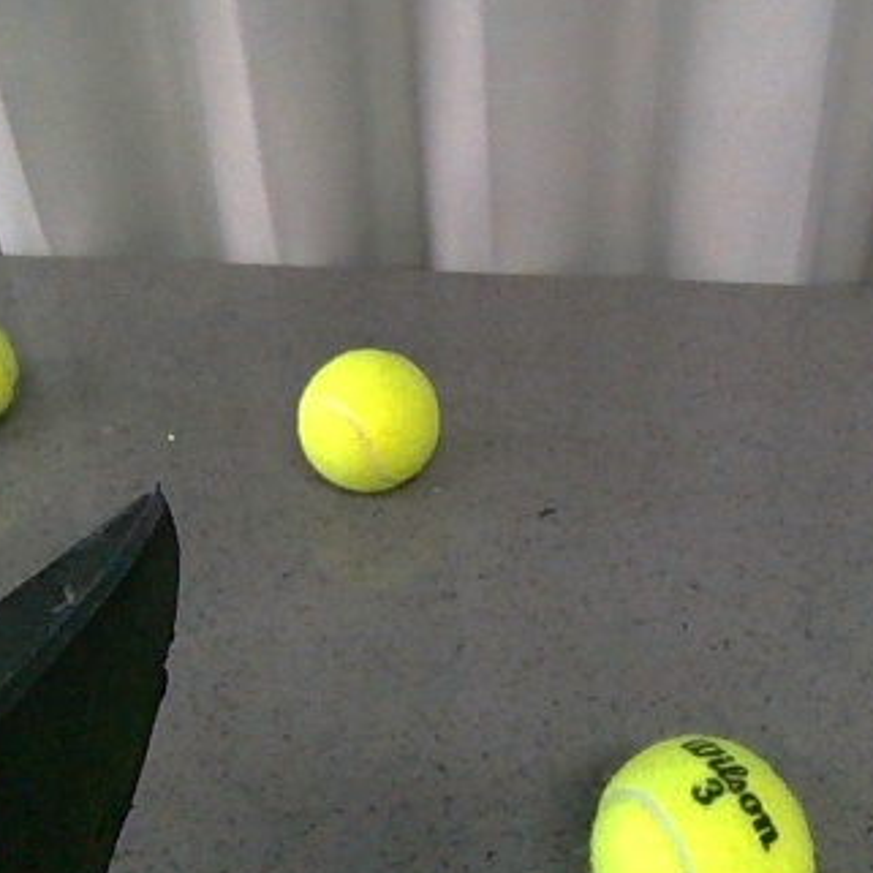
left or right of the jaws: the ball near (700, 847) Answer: Right
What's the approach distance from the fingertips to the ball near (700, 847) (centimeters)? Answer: 10.8 centimeters
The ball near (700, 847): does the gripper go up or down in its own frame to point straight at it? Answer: Down
